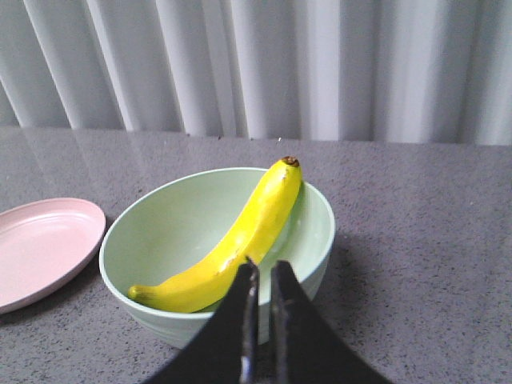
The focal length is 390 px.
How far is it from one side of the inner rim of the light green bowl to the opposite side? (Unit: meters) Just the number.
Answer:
0.188
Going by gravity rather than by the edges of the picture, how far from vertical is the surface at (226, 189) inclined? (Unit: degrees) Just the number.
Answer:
15
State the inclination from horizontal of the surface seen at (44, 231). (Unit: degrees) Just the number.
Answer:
7
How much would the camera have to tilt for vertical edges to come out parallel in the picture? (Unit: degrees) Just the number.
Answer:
32
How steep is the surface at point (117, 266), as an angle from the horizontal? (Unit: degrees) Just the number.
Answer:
75
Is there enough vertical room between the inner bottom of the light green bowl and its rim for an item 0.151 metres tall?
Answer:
nope
